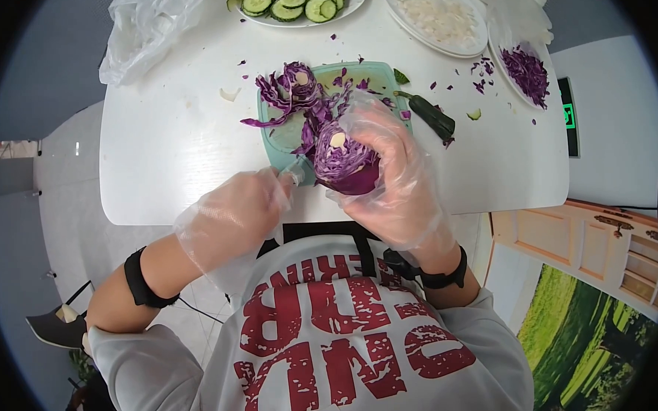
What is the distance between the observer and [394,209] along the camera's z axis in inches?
7.87

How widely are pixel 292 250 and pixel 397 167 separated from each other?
0.24m

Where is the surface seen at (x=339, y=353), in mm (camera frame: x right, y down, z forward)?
(9, 133, 174)

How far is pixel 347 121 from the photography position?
0.620 feet

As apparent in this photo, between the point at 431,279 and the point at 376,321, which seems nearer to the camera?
the point at 376,321

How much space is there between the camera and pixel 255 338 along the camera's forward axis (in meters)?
0.20

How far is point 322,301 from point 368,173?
0.517 feet

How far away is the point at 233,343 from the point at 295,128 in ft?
0.88

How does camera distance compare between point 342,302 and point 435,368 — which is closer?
point 435,368

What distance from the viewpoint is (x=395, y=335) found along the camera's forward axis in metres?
0.18

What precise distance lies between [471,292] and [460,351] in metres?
0.15

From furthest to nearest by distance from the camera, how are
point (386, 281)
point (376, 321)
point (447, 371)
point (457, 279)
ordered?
point (386, 281) > point (457, 279) > point (376, 321) > point (447, 371)

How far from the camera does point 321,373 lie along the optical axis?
0.15 meters

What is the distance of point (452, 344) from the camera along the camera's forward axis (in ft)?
0.52

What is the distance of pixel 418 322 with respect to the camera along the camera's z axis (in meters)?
0.19

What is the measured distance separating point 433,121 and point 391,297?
0.722 ft

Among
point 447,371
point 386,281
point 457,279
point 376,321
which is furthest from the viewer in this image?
point 386,281

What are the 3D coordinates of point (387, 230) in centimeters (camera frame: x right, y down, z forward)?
(5.7, 2.5, 21.7)

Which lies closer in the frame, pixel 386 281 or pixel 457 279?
pixel 457 279

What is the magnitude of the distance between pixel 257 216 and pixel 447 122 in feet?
0.82

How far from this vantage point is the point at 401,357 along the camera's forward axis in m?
0.16

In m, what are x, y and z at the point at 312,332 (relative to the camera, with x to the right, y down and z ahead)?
(-0.016, 0.124, 0.197)

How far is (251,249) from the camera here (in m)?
0.20
